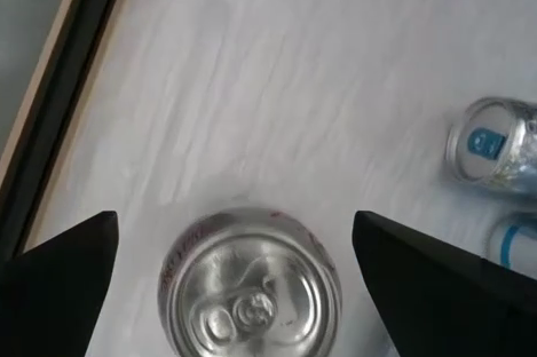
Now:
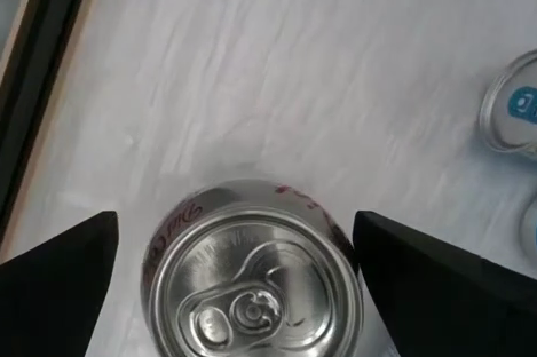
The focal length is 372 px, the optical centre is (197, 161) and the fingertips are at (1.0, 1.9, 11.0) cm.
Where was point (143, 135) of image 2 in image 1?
[146, 168]
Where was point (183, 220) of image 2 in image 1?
[196, 237]
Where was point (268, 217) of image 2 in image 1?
[265, 236]
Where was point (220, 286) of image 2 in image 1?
[225, 291]
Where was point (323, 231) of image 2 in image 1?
[309, 248]
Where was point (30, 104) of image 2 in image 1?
[48, 141]
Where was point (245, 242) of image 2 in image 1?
[246, 256]
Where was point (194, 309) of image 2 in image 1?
[204, 310]
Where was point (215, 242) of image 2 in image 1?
[222, 255]
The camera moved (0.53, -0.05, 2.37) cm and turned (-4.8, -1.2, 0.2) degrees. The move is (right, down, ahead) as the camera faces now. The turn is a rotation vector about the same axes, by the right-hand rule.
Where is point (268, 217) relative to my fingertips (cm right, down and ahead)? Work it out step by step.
Same point in image 1: (265, 236)
Lens distortion: small
Without the rotation = (265, 236) rotated by (4.8, 1.2, -0.2) degrees = (272, 204)
Disparity in y = 204 − 217 = -13 px
Pixels from centre = 204 − 161 = 43 px
Depth = (focal length × move down − pixels from centre × move ahead) ÷ disparity = (372 × (-0.05) − 43 × 2.37) ÷ (-13) = (-18.6 − 101.91) ÷ (-13) = -120.51 ÷ (-13) = 9.3 cm
Right of the camera = (x − centre x) × depth ÷ focal length = (268 − 197) × 9.3 ÷ 372 = 1.8 cm
Down from the camera = (y − centre y) × depth ÷ focal length = (217 − 161) × 9.3 ÷ 372 = 1.4 cm
Offset = (right, down, depth) − fingertips = (1.8, 1.4, 9.3) − (1.0, 1.9, 11.0) = (0.8, -0.5, -1.7) cm
Would the fingertips close on that exact spot? maybe
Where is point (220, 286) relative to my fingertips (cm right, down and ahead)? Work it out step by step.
Same point in image 1: (225, 291)
Lens distortion: small
Without the rotation = (225, 291) rotated by (4.8, 1.2, -0.2) degrees = (232, 257)
Disparity in y = 257 − 286 = -29 px
Pixels from centre = 257 − 161 = 96 px
Depth = (focal length × move down − pixels from centre × move ahead) ÷ disparity = (372 × (-0.05) − 96 × 2.37) ÷ (-29) = (-18.6 − 227.52) ÷ (-29) = -246.12 ÷ (-29) = 8.5 cm
Right of the camera = (x − centre x) × depth ÷ focal length = (220 − 197) × 8.5 ÷ 372 = 0.5 cm
Down from the camera = (y − centre y) × depth ÷ focal length = (286 − 161) × 8.5 ÷ 372 = 2.9 cm
Offset = (right, down, depth) − fingertips = (0.5, 2.9, 8.5) − (1.0, 1.9, 11.0) = (-0.5, 1.0, -2.5) cm
Would the fingertips close on that exact spot? maybe
